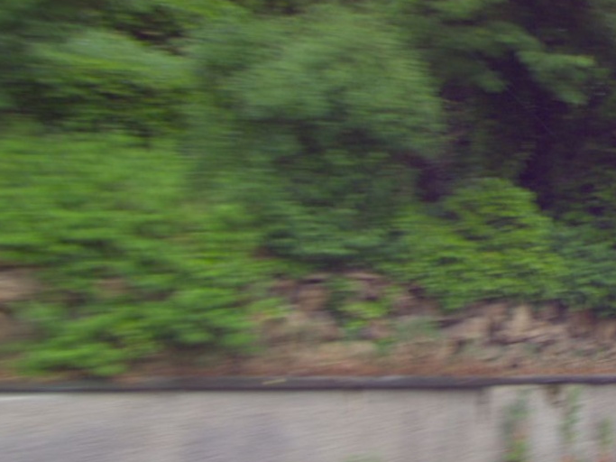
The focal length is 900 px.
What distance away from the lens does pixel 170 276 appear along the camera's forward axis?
7131 millimetres

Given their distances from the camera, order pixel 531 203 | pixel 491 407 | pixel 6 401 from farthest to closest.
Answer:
1. pixel 531 203
2. pixel 491 407
3. pixel 6 401

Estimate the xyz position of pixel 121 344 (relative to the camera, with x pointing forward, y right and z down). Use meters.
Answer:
(6.95, -1.31, 0.81)

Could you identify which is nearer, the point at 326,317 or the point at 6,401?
the point at 6,401

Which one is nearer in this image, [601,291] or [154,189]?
[154,189]

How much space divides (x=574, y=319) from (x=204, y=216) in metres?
4.33

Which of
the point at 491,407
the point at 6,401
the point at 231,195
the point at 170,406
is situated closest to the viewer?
the point at 6,401

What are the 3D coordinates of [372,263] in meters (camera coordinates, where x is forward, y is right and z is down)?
(8.04, 0.56, 0.27)

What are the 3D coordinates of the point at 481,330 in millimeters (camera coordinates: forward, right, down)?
(8616, 1671, 922)

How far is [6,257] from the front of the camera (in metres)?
6.61

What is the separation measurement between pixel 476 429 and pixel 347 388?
4.75ft

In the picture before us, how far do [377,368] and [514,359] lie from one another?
1729mm

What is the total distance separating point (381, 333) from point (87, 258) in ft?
8.37

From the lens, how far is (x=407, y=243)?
820 centimetres

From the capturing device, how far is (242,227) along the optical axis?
298 inches

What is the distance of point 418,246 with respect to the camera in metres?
8.16

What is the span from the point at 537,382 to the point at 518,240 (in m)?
1.37

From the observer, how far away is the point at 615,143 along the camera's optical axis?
975 centimetres

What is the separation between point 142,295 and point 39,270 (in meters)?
0.68

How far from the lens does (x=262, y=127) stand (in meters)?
9.08

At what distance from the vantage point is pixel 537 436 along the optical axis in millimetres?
8394

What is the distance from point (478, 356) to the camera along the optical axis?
8.43m

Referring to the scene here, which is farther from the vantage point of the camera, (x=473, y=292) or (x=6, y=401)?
(x=473, y=292)
